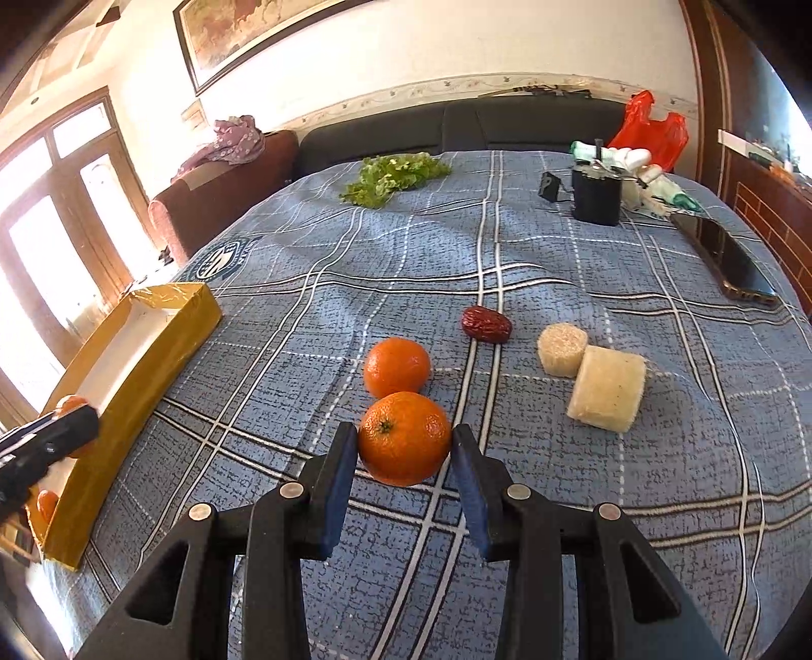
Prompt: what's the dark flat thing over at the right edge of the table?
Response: a smartphone

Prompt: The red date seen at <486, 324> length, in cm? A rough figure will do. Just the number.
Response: 3

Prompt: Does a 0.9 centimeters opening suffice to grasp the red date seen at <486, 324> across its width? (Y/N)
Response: N

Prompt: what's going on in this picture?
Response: a black gripper is holding an orange fruit over a table with a blue plaid cloth, with another orange fruit, some pale chunks, leafy greens and a phone around it.

